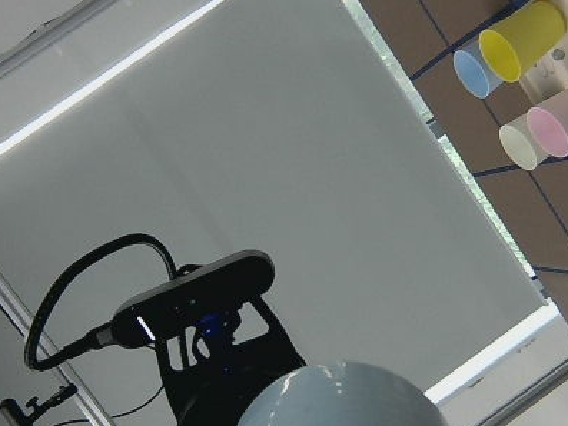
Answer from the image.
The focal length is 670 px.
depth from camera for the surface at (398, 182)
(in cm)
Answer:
259.8 cm
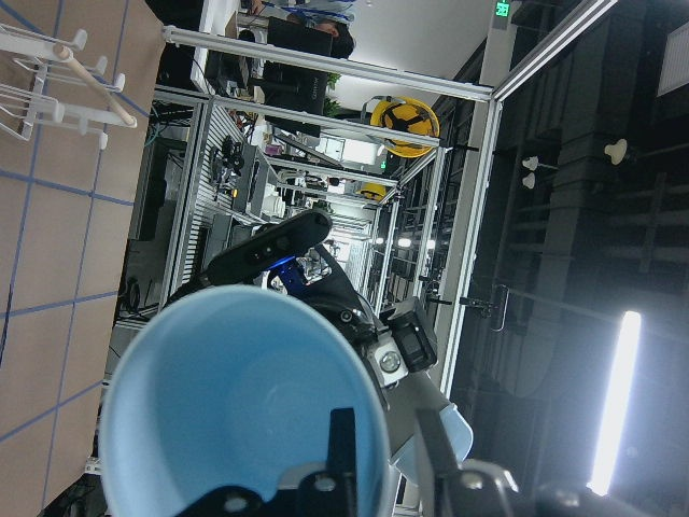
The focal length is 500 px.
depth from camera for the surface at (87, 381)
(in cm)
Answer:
124.6 cm
